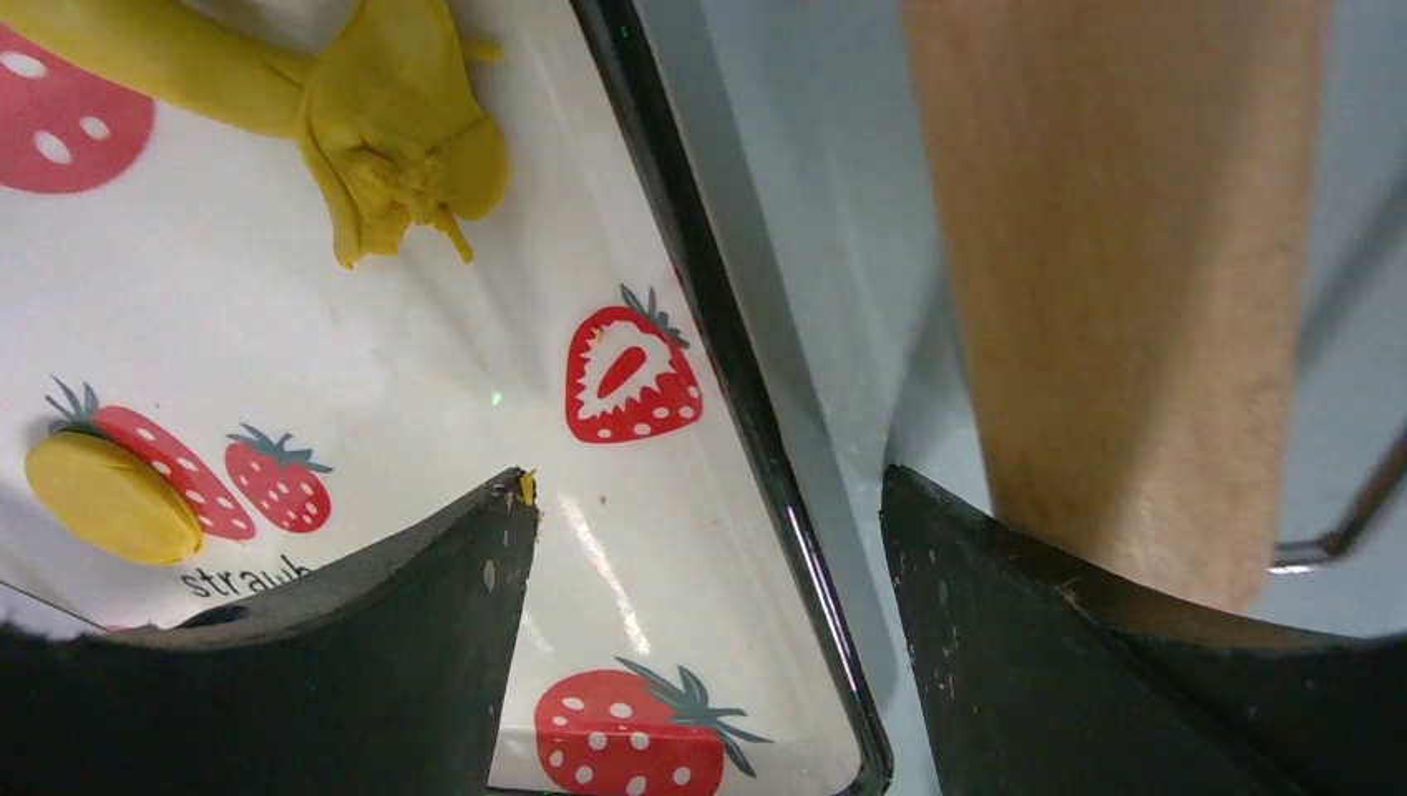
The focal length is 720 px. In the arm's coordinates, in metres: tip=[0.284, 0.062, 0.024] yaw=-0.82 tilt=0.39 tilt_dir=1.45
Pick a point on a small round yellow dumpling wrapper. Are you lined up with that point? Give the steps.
Small round yellow dumpling wrapper: at (100, 488)
Going straight down, the gripper lands at: (713, 466)
Error right in the image ≈ -0.185 m
Error up in the image ≈ -0.042 m
Image right, in the arm's axes = (cos(yaw), sin(yaw)) = (cos(-0.82), sin(-0.82)) = (0.682, -0.731)
Image up, in the arm's axes = (-sin(yaw), cos(yaw)) = (0.731, 0.682)
Move = error right × image right + error up × image up = -0.185 × (0.682, -0.731) + (-0.042) × (0.731, 0.682) = (-0.157, 0.107) m
Goal = tip + move = (0.284, 0.062) + (-0.157, 0.107) = (0.127, 0.169) m
Distance to move = √((-0.157)² + 0.107²) = 0.190 m
Lined up (within 0.02 m)? 0.190 ≥ 0.02, so no
